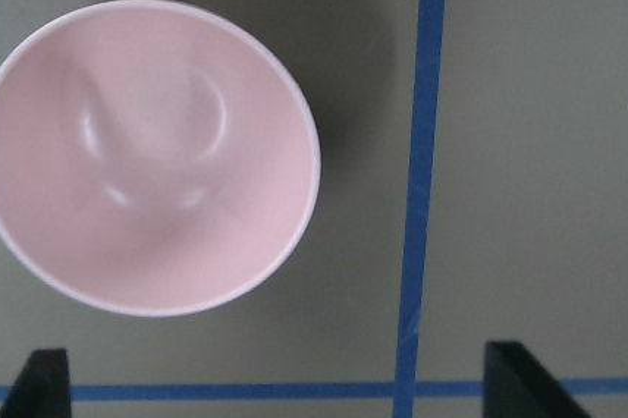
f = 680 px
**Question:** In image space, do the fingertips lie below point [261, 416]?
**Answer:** No.

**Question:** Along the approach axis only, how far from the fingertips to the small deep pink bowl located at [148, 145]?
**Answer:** The gripper's remaining advance to be level with the small deep pink bowl is 13.4 cm.

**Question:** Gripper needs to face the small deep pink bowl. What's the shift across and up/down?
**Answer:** In the plane at right angles to the fingers, the tool must move to align with the small deep pink bowl by 4.4 cm left and 3.1 cm up.

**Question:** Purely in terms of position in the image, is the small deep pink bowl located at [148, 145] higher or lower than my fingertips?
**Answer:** In the image, the small deep pink bowl located at [148, 145] appears higher than the fingertips.

